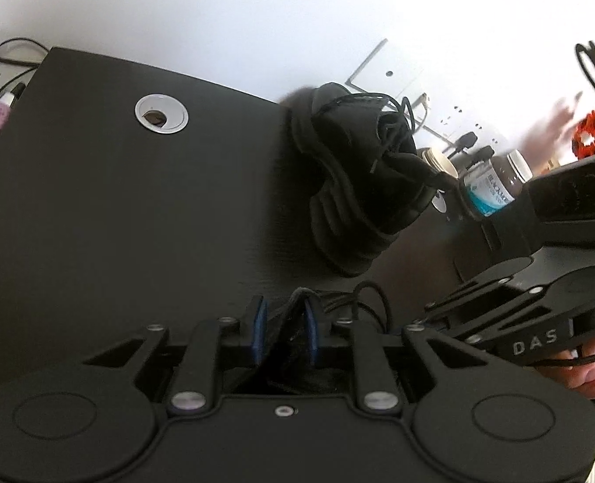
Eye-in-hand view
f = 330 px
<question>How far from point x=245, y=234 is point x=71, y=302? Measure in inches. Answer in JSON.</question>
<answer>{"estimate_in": 6.4}</answer>
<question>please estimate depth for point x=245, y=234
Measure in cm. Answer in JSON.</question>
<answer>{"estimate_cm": 29.6}</answer>
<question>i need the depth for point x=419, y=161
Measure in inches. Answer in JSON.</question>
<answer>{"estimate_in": 10.4}</answer>
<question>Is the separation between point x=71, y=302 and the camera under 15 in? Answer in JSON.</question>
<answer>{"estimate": true}</answer>
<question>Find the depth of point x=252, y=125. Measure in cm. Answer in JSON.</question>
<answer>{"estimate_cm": 37.2}</answer>
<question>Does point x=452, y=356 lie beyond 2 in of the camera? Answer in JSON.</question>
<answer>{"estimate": true}</answer>
